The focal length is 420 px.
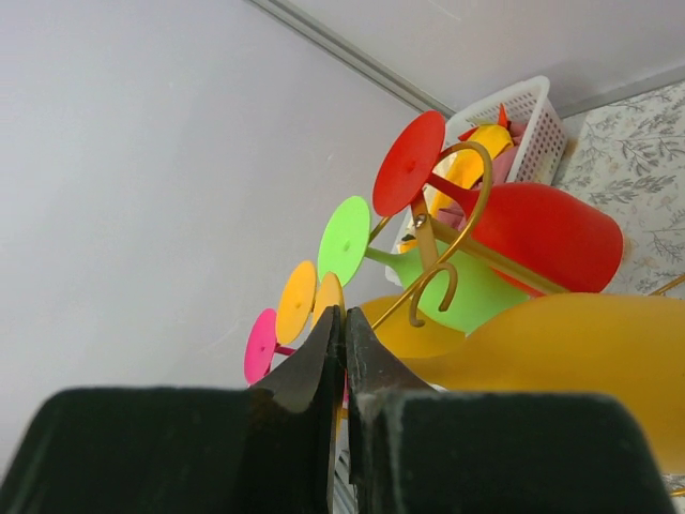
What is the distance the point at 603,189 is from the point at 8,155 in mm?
868

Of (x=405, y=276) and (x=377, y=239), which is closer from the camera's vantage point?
(x=405, y=276)

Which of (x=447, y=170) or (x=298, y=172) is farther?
(x=298, y=172)

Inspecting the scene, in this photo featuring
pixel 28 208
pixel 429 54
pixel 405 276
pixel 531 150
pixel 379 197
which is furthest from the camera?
pixel 429 54

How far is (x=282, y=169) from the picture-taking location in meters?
0.79

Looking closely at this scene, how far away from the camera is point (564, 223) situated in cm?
30.1

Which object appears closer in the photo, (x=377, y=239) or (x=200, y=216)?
(x=200, y=216)

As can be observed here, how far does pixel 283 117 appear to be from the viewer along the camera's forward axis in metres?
0.78

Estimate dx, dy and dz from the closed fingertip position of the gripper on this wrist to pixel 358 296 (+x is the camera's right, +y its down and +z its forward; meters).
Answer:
(0.024, 0.051, 0.702)

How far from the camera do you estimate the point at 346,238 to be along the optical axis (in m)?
0.32

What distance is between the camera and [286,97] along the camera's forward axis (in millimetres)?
780

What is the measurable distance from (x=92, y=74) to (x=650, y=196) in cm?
82.1

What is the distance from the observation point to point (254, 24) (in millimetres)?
749

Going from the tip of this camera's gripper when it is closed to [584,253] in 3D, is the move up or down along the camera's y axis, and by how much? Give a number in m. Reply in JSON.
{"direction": "up", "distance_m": 0.025}

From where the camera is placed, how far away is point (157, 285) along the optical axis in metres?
0.73

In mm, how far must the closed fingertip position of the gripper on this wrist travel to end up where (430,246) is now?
91

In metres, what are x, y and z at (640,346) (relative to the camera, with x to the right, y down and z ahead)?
(0.123, 0.035, 0.173)

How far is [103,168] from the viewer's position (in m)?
0.68

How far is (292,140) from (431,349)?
0.53m

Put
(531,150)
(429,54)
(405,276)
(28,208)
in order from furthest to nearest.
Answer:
(429,54) → (28,208) → (531,150) → (405,276)

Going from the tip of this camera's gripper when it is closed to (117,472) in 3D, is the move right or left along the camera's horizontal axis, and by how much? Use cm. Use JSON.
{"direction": "left", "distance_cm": 1.6}

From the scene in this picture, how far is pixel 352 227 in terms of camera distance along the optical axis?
31.6 cm

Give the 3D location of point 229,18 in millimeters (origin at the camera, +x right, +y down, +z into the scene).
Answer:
(-207, -430, 734)

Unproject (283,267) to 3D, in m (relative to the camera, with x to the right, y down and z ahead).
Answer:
(-0.121, 0.010, 0.802)

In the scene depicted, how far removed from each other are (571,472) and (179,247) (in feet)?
2.53

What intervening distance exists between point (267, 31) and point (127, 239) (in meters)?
0.45

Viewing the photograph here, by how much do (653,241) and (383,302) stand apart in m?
0.32
